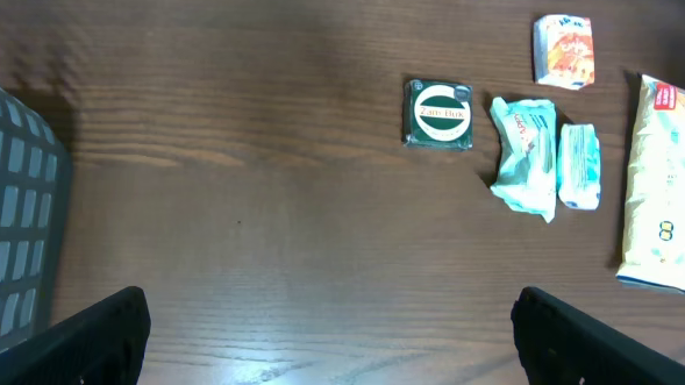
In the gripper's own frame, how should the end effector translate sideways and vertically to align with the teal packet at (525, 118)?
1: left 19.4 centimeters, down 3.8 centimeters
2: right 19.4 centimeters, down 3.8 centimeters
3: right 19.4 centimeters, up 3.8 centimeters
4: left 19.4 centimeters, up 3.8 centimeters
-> 2
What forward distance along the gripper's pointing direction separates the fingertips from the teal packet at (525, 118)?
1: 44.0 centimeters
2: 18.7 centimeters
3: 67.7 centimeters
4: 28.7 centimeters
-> 4
